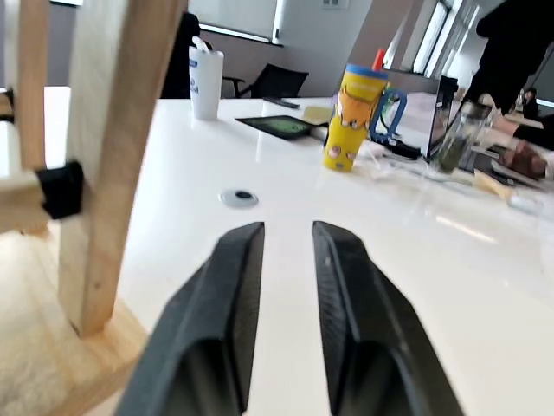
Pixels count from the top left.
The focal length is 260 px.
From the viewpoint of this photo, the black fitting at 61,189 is 95mm away.
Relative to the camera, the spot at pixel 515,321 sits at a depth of 283mm.
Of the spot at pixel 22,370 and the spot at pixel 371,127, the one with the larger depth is the spot at pixel 371,127.
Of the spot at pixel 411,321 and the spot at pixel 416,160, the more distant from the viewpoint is the spot at pixel 416,160.
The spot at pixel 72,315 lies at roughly 133mm from the camera.
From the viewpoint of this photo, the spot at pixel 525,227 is 501mm away.
